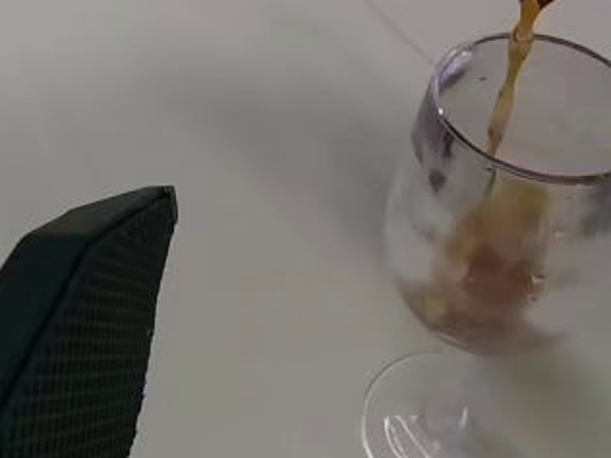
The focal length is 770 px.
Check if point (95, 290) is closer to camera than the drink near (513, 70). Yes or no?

yes

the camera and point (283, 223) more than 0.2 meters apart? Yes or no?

yes

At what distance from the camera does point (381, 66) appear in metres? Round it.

approximately 0.48 meters

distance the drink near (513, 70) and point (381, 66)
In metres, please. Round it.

approximately 0.27 meters

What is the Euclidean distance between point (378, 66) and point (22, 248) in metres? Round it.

approximately 0.42 meters

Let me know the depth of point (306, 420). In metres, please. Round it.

approximately 0.33 meters

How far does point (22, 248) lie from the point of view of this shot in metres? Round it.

approximately 0.08 meters

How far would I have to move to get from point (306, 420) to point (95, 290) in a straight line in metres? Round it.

approximately 0.26 meters

